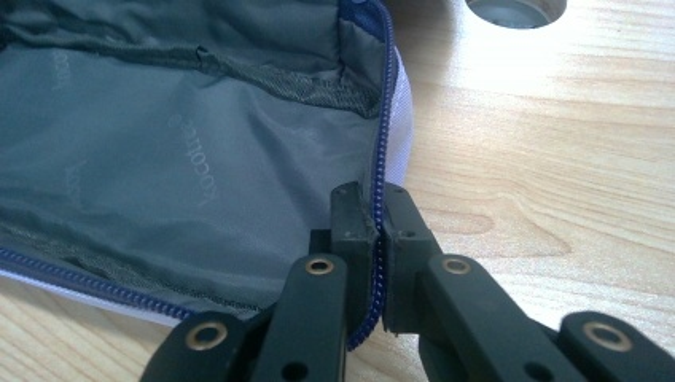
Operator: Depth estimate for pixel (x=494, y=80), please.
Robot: 15.2 cm.
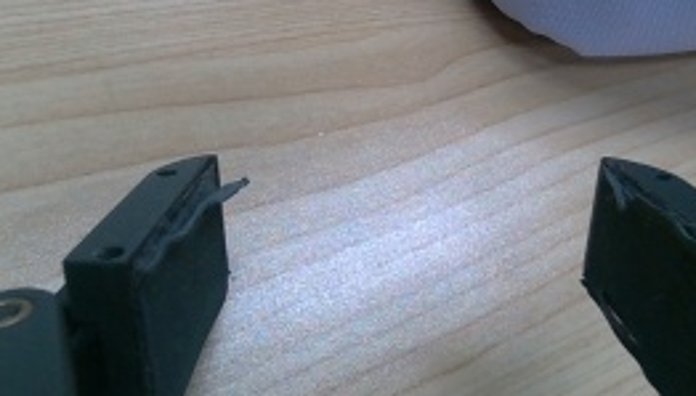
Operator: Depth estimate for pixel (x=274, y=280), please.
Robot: 11.1 cm.
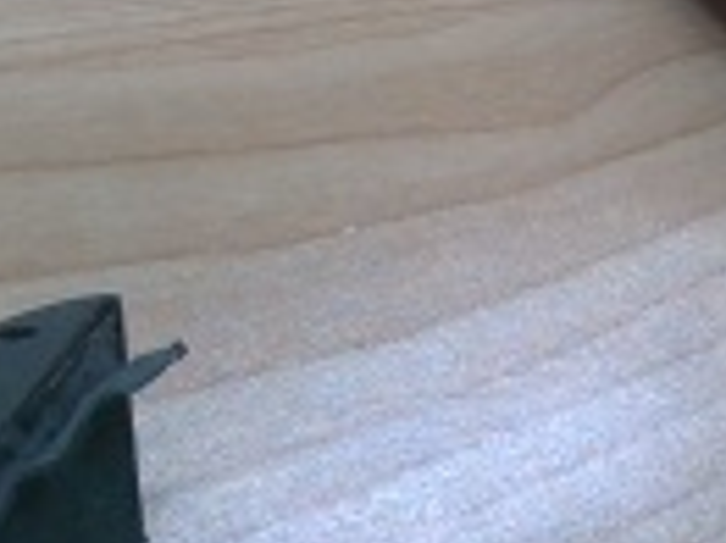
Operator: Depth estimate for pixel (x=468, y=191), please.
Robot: 13.8 cm.
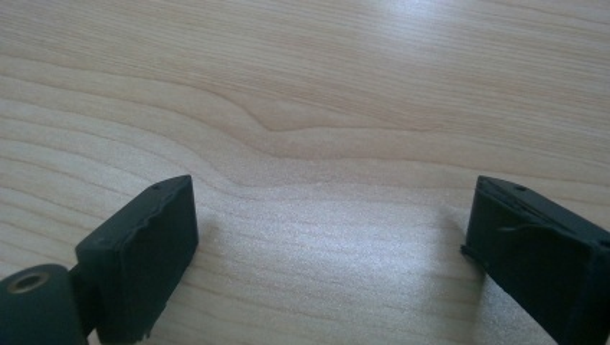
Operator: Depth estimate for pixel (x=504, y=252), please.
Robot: 7.3 cm.
